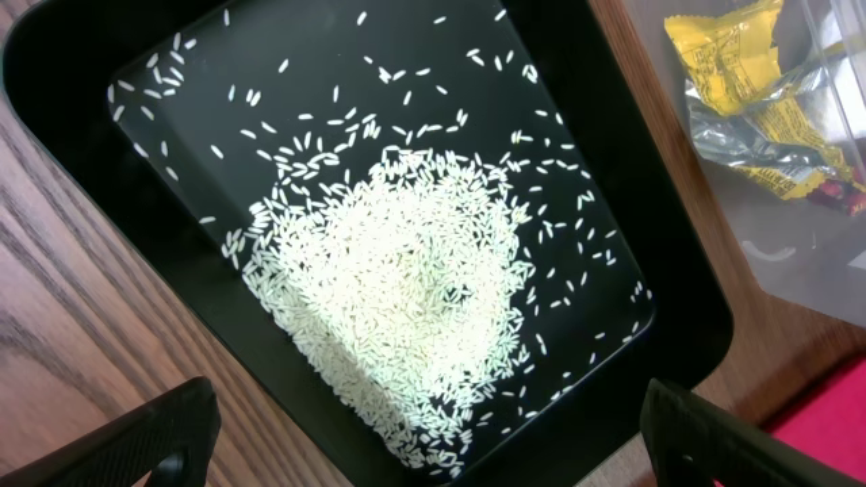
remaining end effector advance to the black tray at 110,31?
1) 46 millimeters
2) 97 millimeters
2
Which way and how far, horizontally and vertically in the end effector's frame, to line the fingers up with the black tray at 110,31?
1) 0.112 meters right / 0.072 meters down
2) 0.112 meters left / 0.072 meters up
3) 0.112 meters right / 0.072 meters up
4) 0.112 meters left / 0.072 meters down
2
